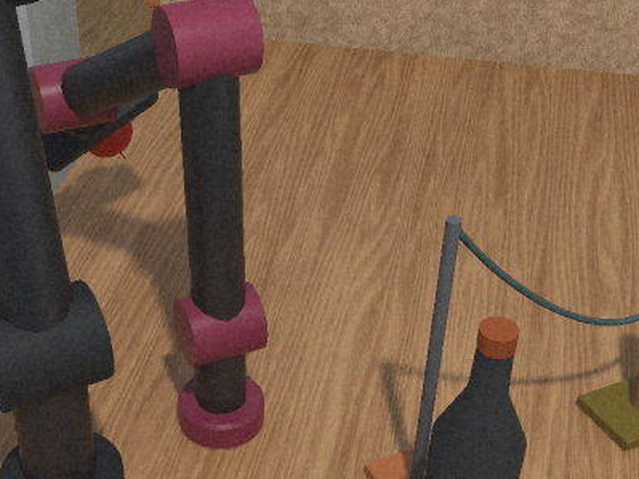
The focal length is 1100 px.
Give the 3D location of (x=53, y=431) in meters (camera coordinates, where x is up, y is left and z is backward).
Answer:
(-0.175, 0.241, -0.972)

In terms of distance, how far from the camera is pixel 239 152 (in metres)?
0.98

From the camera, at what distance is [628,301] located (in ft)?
4.49

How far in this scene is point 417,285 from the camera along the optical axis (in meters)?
1.38

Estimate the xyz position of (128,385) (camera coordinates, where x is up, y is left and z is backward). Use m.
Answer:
(-0.162, 0.212, -1.204)

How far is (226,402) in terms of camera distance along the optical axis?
1.12 m

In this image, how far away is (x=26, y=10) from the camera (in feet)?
7.69

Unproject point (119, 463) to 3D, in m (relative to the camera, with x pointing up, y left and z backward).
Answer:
(-0.221, 0.197, -1.060)

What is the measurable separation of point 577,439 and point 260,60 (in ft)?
1.77

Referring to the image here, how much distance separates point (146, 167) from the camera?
158.3 centimetres

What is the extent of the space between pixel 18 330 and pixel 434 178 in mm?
809

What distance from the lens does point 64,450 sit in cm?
99.0

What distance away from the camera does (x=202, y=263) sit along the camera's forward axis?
1.02 meters

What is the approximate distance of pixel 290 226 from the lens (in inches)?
57.97
